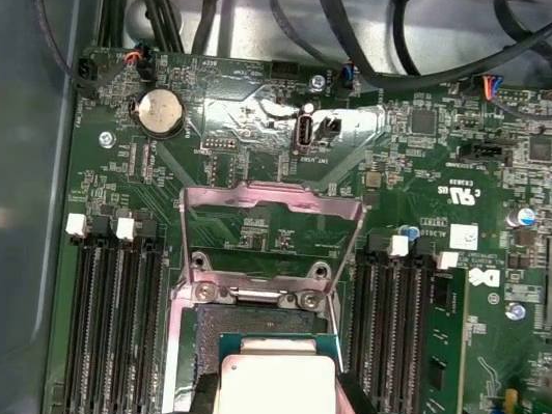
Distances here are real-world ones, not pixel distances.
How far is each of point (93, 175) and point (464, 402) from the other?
0.657 ft

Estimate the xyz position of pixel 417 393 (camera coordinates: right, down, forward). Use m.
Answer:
(0.063, 0.084, 0.184)

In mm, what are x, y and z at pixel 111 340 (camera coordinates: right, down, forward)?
(-73, 59, 176)

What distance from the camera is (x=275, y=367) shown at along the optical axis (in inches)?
5.75

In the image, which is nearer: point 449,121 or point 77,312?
point 77,312

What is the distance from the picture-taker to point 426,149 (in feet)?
0.66

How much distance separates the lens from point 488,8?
22.3cm

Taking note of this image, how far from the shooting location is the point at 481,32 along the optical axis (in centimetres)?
22.2

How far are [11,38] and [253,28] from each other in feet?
0.37

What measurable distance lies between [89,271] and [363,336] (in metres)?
0.13

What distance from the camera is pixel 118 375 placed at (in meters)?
0.17

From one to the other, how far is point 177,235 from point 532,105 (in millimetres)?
182

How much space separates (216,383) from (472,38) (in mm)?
209

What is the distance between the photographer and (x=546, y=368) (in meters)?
0.20

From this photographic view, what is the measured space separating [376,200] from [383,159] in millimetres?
20

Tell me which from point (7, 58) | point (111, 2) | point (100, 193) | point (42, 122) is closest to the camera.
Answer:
point (7, 58)

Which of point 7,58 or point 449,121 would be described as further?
point 449,121

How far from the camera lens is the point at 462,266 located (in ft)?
0.64

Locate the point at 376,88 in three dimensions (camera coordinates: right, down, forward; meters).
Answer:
(0.048, -0.056, 0.200)

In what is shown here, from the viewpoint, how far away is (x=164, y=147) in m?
0.19

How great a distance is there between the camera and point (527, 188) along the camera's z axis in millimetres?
202

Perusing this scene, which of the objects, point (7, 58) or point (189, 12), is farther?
point (189, 12)

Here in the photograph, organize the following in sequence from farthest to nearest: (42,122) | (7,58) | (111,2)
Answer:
1. (111,2)
2. (42,122)
3. (7,58)
